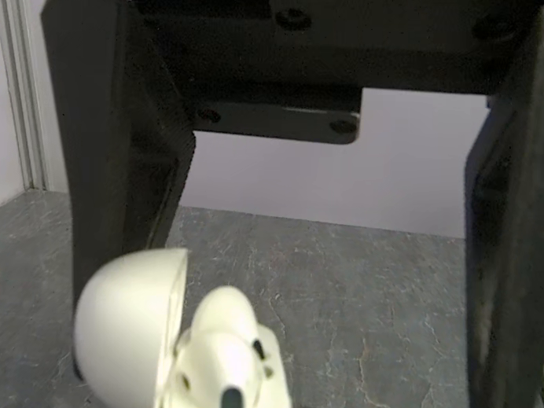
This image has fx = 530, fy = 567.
What's the distance to the spot at x=346, y=402 from the camera position? Answer in a sentence.
Answer: The camera is 45.8cm from the spot at x=346, y=402.
Which of the two, the spot at x=538, y=263 or the spot at x=24, y=244, is further from the camera? Answer in a sentence.
Answer: The spot at x=24, y=244 is deeper.
Would the spot at x=503, y=321 be more than 4.8cm from the camera in this shot? Write 1 for yes and 0 for no.
Answer: 1
When you look at this photo, can you tell me which of the two, the spot at x=523, y=161 or the spot at x=331, y=35, is positioned farther away from the camera that took it? Answer in a sentence.
Answer: The spot at x=331, y=35 is the more distant one.
30cm: is the spot at x=0, y=403 farther than that from the camera? Write 1 for yes and 0 for no.
Answer: 1
